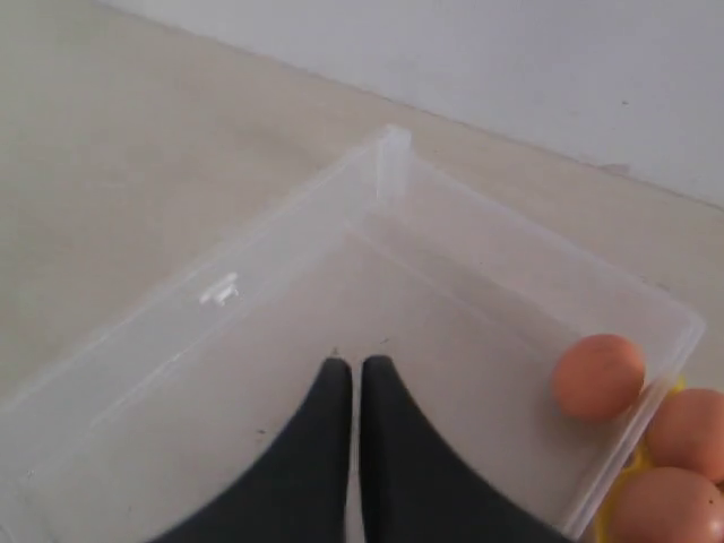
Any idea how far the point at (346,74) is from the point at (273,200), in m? Just about 0.178 m.
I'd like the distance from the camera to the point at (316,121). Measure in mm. Depth: 546 mm.
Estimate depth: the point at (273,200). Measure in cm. The camera is 46.8 cm from the point at (273,200).
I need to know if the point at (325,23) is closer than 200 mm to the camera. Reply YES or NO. NO
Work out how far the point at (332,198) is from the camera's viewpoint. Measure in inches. The camera is 16.6 in from the point at (332,198).
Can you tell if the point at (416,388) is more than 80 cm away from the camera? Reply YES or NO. NO
